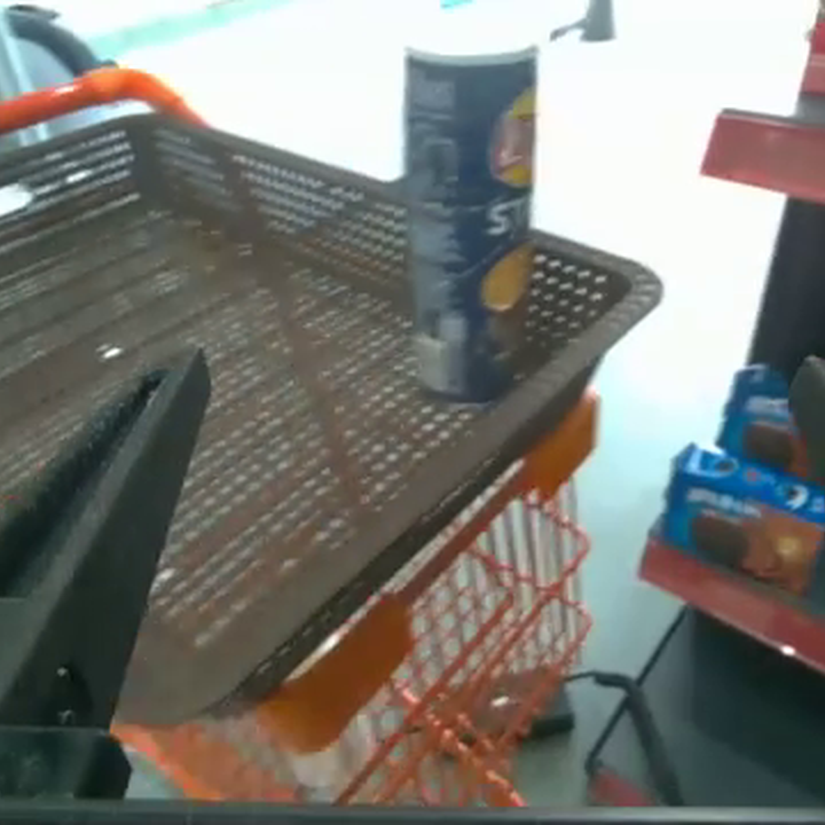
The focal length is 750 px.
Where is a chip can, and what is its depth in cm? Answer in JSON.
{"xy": [468, 90], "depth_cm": 33.6}
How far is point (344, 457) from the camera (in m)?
0.446
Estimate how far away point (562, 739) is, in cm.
109.1
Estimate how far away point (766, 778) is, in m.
0.994
